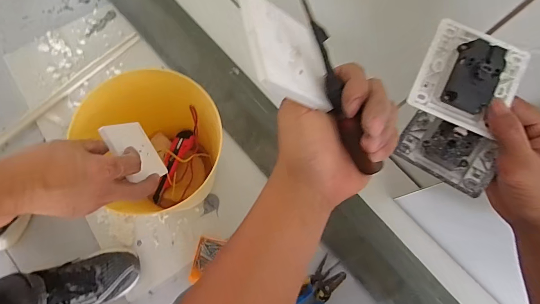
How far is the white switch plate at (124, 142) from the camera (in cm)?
43.4
